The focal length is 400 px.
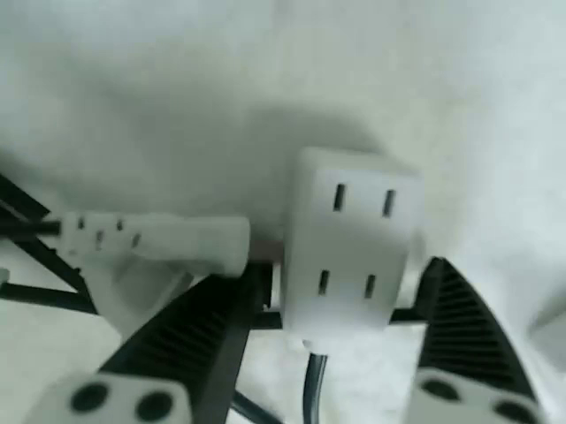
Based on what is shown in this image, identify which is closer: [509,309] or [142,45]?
[142,45]

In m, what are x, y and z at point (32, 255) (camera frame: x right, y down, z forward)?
(-0.071, 0.012, 0.109)

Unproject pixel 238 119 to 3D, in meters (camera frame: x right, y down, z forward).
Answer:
(-0.014, -0.025, 0.107)

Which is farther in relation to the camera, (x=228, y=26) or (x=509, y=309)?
(x=509, y=309)

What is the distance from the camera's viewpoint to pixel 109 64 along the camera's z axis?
0.329 ft

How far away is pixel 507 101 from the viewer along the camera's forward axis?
0.371 ft

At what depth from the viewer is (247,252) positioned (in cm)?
10.8

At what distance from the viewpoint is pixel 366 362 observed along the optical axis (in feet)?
0.429

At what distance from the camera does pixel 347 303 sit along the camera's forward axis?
0.345 ft

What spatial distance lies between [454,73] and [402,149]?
2.4cm

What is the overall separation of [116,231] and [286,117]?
53 mm

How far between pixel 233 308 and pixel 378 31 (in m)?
0.082

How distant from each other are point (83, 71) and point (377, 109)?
0.251ft

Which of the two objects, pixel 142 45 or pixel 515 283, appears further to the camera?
pixel 515 283

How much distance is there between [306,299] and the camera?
0.104m

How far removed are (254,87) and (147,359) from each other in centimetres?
7.0

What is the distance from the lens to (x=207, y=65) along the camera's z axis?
4.04 inches

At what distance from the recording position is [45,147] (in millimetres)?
103

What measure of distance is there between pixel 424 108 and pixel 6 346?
138 mm

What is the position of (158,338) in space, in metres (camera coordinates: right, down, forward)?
(-0.030, 0.028, 0.090)

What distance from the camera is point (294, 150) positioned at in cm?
11.0
